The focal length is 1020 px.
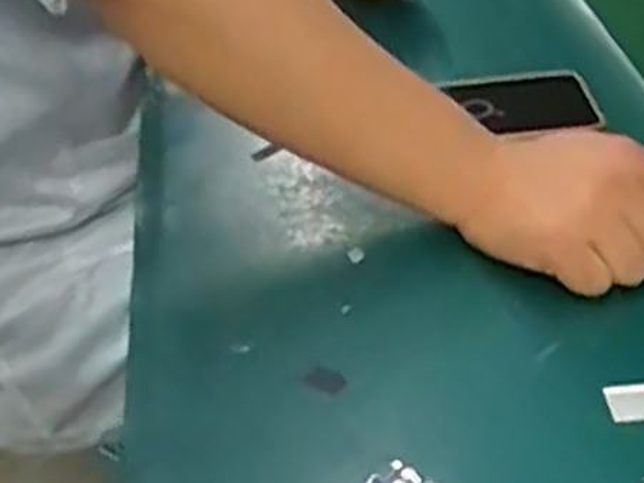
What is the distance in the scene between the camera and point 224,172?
656 millimetres

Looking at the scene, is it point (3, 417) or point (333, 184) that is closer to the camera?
point (333, 184)

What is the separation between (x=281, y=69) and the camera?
1.760 ft

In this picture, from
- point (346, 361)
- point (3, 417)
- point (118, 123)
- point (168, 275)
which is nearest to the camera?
point (346, 361)

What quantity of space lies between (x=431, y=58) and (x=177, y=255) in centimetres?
29.3

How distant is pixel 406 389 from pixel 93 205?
0.385m

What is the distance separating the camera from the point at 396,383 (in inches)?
20.06

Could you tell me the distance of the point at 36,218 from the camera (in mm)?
786

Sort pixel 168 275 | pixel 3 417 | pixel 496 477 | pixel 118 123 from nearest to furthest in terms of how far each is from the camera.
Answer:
1. pixel 496 477
2. pixel 168 275
3. pixel 118 123
4. pixel 3 417

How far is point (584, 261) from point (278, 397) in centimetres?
17.4

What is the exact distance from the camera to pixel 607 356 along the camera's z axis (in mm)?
518

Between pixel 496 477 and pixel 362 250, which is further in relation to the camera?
pixel 362 250

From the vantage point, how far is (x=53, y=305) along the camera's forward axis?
2.596 ft

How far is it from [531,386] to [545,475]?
0.176 feet

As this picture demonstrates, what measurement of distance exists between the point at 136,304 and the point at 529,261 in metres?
0.225

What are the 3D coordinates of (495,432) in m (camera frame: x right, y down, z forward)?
(0.082, 0.090, 0.484)

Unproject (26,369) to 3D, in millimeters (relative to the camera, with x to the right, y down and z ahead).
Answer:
(-234, 101, 813)

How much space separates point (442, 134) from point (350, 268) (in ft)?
0.311

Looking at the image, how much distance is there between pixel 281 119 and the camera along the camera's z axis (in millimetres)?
558

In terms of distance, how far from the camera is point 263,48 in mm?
530

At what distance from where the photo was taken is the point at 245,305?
0.568 meters

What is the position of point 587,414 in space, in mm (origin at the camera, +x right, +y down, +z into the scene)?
(126, 83, 486)
